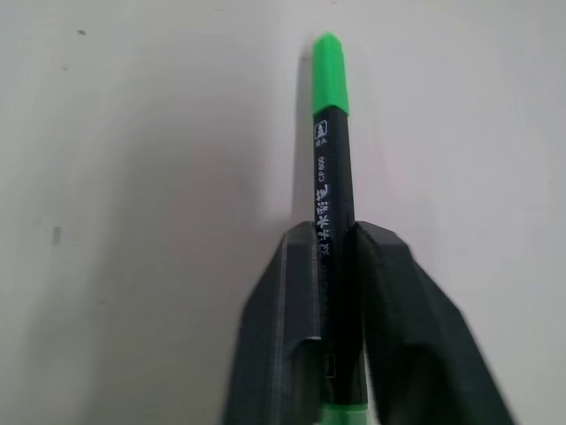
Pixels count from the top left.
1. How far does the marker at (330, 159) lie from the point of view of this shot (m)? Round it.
0.10 m
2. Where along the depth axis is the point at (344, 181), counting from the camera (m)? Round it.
0.10 m
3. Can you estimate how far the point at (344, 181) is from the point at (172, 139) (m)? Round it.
0.06 m
